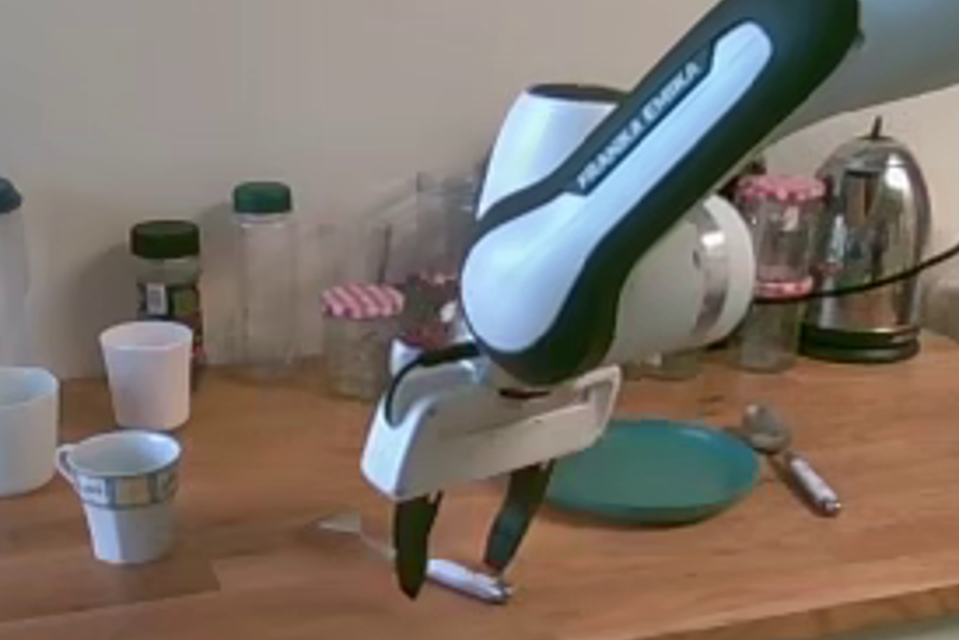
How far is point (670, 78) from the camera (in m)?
0.63
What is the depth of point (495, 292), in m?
0.71
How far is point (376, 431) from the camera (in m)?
0.86
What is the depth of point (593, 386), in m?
0.94
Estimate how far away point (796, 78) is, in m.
0.60
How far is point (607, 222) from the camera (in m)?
0.67
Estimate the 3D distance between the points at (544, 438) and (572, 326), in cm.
24.3
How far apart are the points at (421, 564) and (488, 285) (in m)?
0.27
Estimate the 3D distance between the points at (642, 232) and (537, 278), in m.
0.06
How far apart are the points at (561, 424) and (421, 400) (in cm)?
14.2
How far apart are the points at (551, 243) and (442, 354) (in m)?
0.17
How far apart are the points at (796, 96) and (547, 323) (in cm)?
15.8
